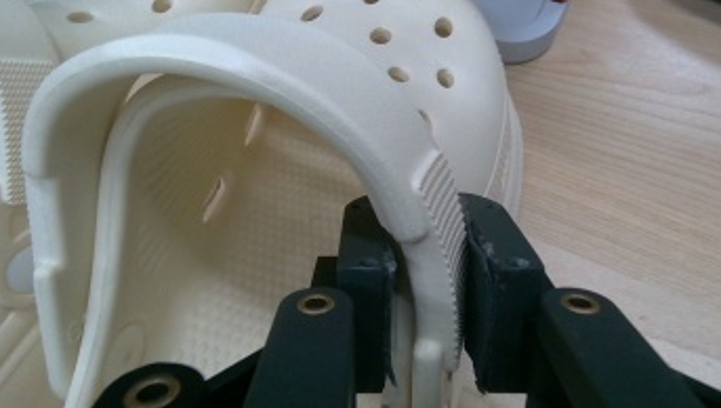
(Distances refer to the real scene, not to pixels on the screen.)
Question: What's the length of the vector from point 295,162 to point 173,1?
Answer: Straight line: 7.1 centimeters.

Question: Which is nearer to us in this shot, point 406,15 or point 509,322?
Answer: Point 509,322 is nearer the lens.

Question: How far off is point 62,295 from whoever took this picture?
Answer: The depth is 10.2 centimeters.

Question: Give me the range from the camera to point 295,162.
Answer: Maybe 17.2 centimeters.

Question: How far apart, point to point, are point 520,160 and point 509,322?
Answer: Estimated: 11.8 centimeters.

